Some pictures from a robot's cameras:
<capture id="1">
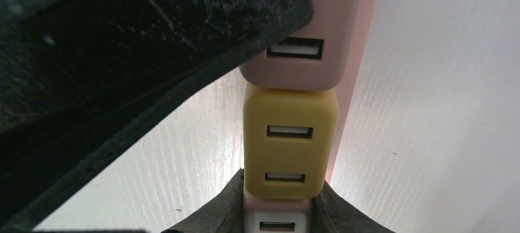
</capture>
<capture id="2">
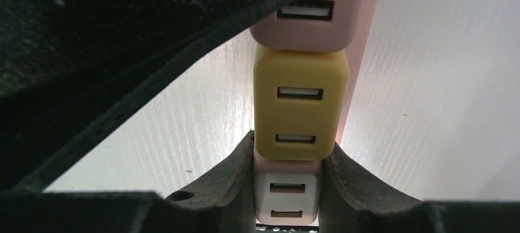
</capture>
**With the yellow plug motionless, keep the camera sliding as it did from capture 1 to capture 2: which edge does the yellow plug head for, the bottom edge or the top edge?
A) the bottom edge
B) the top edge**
B)

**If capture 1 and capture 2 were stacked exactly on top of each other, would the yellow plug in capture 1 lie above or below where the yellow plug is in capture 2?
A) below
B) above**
A)

